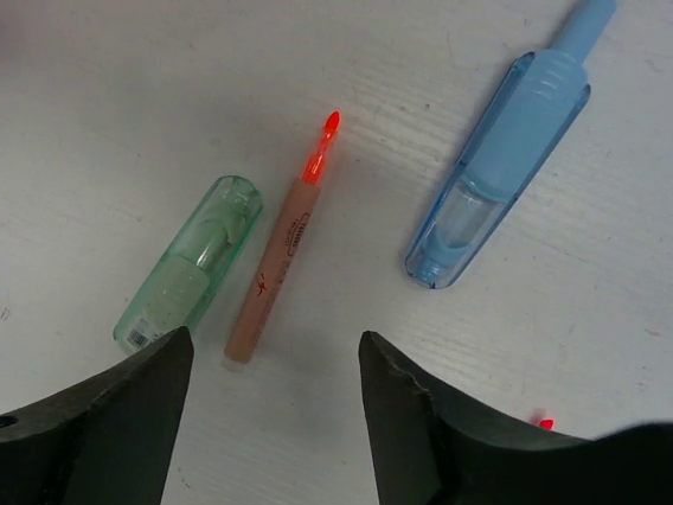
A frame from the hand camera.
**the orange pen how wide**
I'd say 1.1 cm.

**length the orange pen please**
Around 10.5 cm long.

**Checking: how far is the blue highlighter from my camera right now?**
I'd estimate 14.8 cm.

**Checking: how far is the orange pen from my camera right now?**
It's 17.1 cm away.

